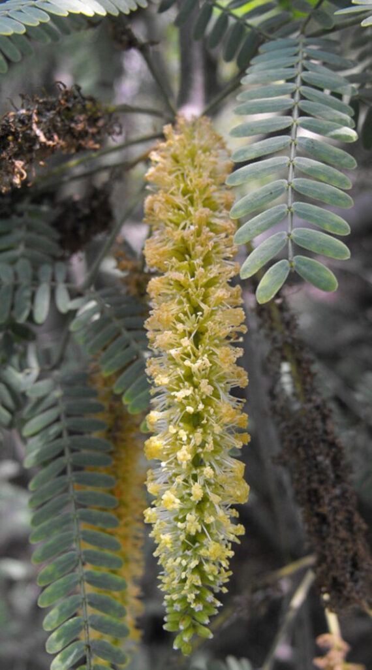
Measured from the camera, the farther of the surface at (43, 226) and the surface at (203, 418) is the surface at (43, 226).
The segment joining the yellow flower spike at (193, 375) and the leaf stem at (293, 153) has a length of 0.039m.
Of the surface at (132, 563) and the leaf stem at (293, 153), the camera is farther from the surface at (132, 563).
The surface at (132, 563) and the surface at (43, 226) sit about 0.075m from each other.
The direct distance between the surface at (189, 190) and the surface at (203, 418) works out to 0.043m.
